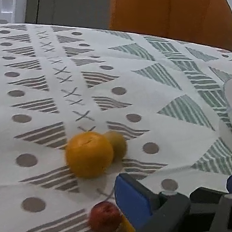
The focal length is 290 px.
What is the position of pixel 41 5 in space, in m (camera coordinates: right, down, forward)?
(-0.424, -0.662, 1.593)

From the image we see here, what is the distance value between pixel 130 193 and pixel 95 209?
0.084 metres

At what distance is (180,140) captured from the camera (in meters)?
0.317

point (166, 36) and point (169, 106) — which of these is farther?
point (166, 36)

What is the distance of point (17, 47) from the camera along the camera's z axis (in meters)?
0.401

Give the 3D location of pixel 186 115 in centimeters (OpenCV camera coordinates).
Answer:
(9.0, 0.0, 35.7)

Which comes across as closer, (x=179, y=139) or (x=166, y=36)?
(x=179, y=139)

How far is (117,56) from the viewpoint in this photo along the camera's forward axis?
44.6 cm

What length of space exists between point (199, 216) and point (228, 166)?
0.230 m

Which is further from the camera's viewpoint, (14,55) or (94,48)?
(94,48)

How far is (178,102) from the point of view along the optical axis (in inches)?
14.55

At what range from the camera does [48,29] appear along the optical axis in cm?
48.0

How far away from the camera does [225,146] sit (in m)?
0.333

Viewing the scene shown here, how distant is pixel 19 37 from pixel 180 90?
0.263 metres

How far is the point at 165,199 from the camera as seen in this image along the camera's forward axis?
0.106 metres

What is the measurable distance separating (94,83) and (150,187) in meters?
0.156

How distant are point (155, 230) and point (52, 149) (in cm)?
18.8

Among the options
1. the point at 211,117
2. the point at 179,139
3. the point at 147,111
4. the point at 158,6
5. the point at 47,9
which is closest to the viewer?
the point at 179,139

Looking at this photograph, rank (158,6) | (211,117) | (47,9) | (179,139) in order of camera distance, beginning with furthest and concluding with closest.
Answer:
(47,9), (158,6), (211,117), (179,139)

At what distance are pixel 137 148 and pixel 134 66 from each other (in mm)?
174

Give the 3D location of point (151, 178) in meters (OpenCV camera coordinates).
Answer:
(0.034, 0.057, 0.262)

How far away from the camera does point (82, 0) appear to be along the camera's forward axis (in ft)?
5.428

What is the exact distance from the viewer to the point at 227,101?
343 mm
